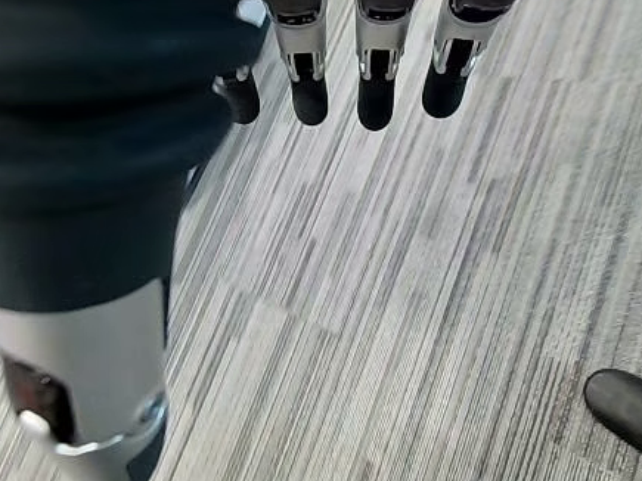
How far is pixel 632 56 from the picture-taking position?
23.03 inches

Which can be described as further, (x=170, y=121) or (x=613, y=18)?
(x=613, y=18)

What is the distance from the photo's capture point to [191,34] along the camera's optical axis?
0.186ft

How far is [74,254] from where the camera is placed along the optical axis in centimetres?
6.2

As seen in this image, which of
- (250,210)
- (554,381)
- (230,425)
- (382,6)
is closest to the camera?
(382,6)

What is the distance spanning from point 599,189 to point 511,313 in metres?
0.19

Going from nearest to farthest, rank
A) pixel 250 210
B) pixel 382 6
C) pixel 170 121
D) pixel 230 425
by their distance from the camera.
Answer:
pixel 170 121 → pixel 382 6 → pixel 230 425 → pixel 250 210

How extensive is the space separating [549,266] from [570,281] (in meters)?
0.03

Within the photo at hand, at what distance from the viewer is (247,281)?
82.6 cm

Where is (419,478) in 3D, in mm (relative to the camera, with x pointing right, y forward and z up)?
(126, 591, -301)

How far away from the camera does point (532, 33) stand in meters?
0.67

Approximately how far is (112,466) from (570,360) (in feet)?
1.85

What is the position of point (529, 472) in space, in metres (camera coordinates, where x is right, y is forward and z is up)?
(0.239, 0.531, -0.266)

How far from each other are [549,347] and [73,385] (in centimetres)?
57.7

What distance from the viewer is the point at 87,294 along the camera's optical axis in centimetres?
6.5

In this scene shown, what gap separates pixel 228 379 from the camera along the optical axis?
0.79 meters

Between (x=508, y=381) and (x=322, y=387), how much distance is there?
264 millimetres

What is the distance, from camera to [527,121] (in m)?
0.63

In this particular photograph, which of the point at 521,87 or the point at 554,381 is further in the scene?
the point at 521,87

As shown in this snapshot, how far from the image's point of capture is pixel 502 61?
67.8 cm

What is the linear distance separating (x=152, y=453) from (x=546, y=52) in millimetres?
727

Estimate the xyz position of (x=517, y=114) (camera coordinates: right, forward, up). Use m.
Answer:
(0.278, 0.642, 0.178)

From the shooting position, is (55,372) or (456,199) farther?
(456,199)
